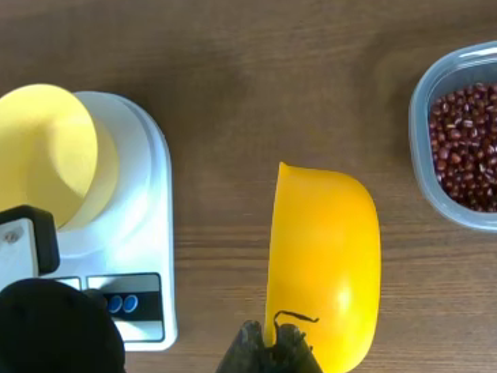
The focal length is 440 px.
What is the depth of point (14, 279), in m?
0.251
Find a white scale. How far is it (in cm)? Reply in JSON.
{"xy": [116, 252], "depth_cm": 36.4}
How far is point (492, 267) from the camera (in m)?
0.322
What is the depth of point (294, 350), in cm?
7.7
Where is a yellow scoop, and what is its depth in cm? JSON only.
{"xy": [324, 249], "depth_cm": 11.2}
